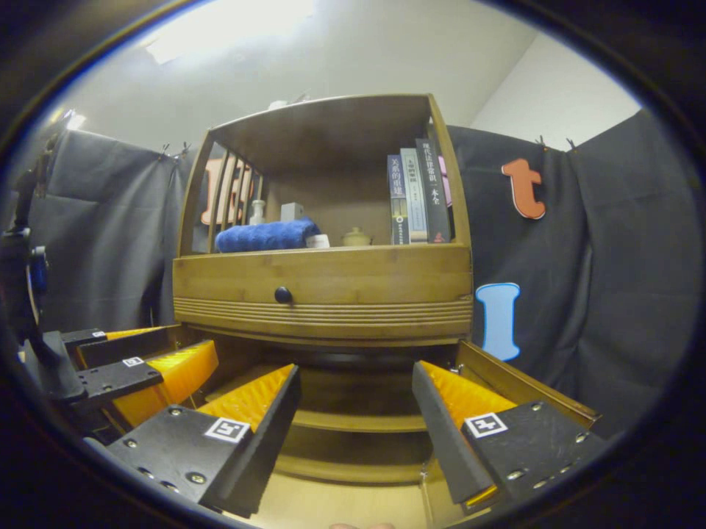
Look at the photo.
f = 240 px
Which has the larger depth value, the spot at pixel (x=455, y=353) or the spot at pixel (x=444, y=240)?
the spot at pixel (x=444, y=240)
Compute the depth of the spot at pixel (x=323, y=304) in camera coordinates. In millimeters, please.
314 mm
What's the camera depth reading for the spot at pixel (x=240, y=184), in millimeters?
640 mm
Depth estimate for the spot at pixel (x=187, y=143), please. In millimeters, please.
804 mm
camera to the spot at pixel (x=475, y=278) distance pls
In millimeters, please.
672 mm
